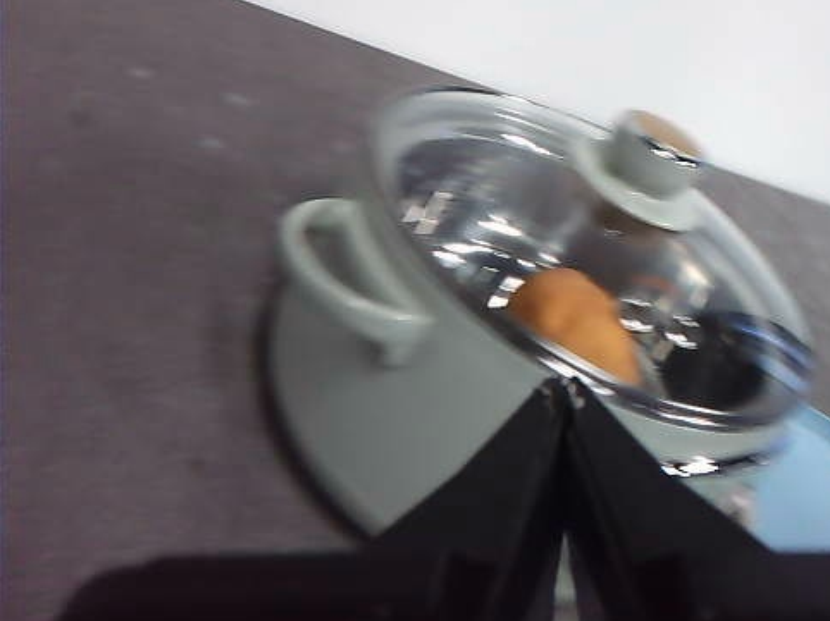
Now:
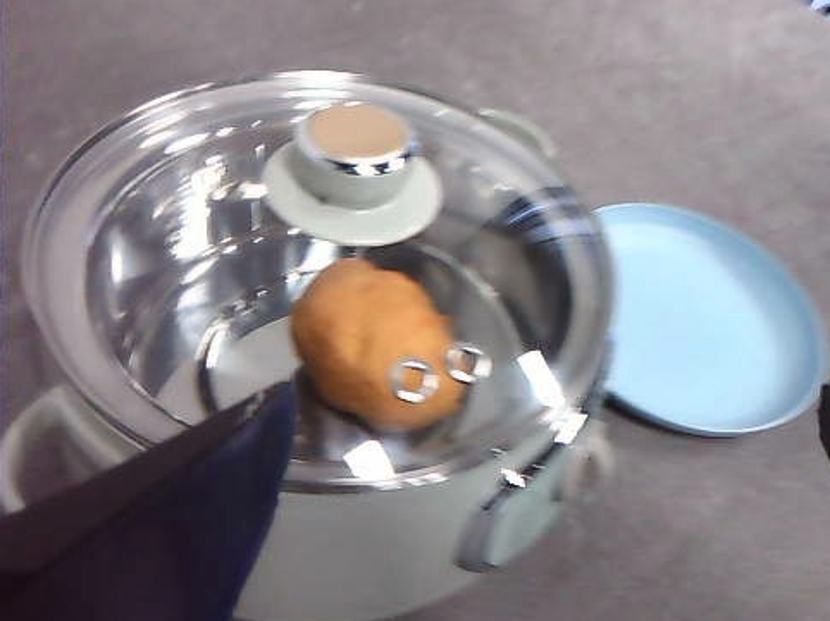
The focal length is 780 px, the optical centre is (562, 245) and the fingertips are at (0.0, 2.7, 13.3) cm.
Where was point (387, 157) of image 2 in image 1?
[687, 156]
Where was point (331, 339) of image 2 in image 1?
[543, 310]
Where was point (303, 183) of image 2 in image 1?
[607, 152]
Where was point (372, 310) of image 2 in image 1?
[584, 305]
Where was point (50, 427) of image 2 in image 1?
[326, 228]
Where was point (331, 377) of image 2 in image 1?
[534, 328]
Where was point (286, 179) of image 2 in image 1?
[592, 150]
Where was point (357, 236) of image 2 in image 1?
[630, 204]
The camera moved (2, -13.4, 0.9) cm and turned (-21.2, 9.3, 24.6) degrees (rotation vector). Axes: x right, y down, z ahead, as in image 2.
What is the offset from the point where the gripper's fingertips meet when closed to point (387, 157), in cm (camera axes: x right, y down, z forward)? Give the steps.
Match in image 1: (687, 156)
Lens distortion: small
With the camera's turn undone = (687, 156) rotated by (21.2, -9.3, -24.6) degrees = (449, -177)
Disparity in y = -177 - 157 = -334 px
Pixels from centre = -177 - 245 = -422 px
Depth = (focal length * move down - pixels from centre * move ahead) / disparity = (780 * (-13.4) - (-422) * 0.9) / (-334) = (-10452 - (-379.8)) / (-334) = -10072.2 / (-334) = 30.2 cm
Right of the camera = (x - centre x) * depth / focal length = (387 - 562) * 30.2 / 780 = -6.8 cm
Down from the camera = (y - centre y) * depth / focal length = (157 - 245) * 30.2 / 780 = -3.4 cm
Offset = (right, down, depth) - fingertips = (-6.8, -3.4, 30.2) - (0.0, 2.7, 13.3) = (-6.8, -6.1, 16.9) cm
Would the fingertips close on that exact spot? no
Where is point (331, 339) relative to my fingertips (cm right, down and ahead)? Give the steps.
Match in image 1: (543, 310)
Lens distortion: small
With the camera's turn undone = (543, 310) rotated by (21.2, -9.3, -24.6) degrees = (381, 53)
Disparity in y = 53 - 339 = -286 px
Pixels from centre = 53 - 245 = -192 px
Depth = (focal length * move down - pixels from centre * move ahead) / disparity = (780 * (-13.4) - (-192) * 0.9) / (-286) = (-10452 - (-172.8)) / (-286) = -10279.2 / (-286) = 35.9 cm
Right of the camera = (x - centre x) * depth / focal length = (331 - 562) * 35.9 / 780 = -10.6 cm
Down from the camera = (y - centre y) * depth / focal length = (339 - 245) * 35.9 / 780 = 4.3 cm
Offset = (right, down, depth) - fingertips = (-10.6, 4.3, 35.9) - (0.0, 2.7, 13.3) = (-10.6, 1.6, 22.6) cm
Would the fingertips close on that exact spot? no
